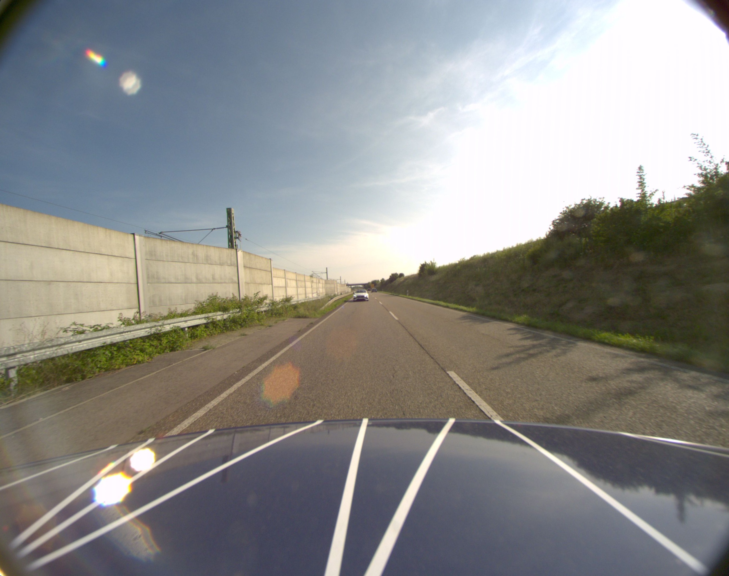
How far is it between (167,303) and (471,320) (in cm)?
1328

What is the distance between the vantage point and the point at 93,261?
885cm

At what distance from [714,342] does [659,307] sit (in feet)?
6.83

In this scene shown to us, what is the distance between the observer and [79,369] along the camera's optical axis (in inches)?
191

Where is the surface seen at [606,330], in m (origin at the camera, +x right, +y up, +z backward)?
(7.65, -1.26, -8.14)

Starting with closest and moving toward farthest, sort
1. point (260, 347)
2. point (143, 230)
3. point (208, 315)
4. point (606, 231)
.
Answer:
point (260, 347)
point (208, 315)
point (606, 231)
point (143, 230)

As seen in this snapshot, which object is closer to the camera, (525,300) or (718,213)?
(718,213)

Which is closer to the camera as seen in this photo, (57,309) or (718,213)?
(57,309)

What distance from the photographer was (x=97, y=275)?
896cm

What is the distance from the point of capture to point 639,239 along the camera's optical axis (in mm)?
10414

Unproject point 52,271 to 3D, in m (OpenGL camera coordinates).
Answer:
(-9.38, 0.59, -7.66)

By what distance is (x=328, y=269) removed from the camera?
223ft

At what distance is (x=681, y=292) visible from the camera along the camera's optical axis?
24.6 feet

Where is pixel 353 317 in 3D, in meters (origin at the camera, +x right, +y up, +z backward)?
(-0.70, -1.53, -14.61)

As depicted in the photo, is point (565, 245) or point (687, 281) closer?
point (687, 281)

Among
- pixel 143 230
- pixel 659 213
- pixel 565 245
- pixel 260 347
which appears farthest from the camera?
pixel 143 230

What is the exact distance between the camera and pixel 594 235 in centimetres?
1406

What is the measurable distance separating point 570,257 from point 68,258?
21.3m

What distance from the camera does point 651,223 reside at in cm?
996

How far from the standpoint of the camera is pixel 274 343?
804 centimetres

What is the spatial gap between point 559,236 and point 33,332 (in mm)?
24557

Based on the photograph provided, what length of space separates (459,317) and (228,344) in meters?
9.10

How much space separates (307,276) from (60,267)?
33.6 metres
